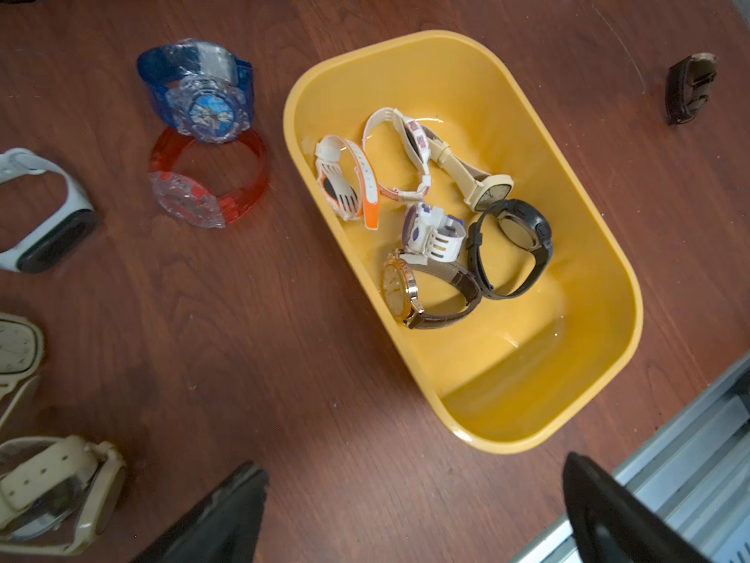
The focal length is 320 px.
Listing them right to left as the camera sees them, which should I name first, the blue watch seen at column 204, row 106 or the black watch seen at column 523, row 224?
[A] the black watch [B] the blue watch
Answer: [A] the black watch
Suppose a fan blew on the black watch seen at column 523, row 224 from the side that faces away from the centre of the picture. Which way would it get pushed, right or left?
[A] left [B] right
Answer: [A] left
Pushing a blind up over this picture from the bottom, which disappears first: the black watch seen at column 523, row 224 or the blue watch seen at column 204, row 106?
[A] the black watch [B] the blue watch
Answer: [A] the black watch
If this photo were printed on thin paper and viewed from the front, which side would the blue watch seen at column 204, row 106 be on, right or left?
[A] right [B] left
Answer: [B] left
If the red watch seen at column 186, row 198 were slid right in the camera's view with the gripper held still, would the two get closer?
[A] yes [B] no
Answer: [A] yes
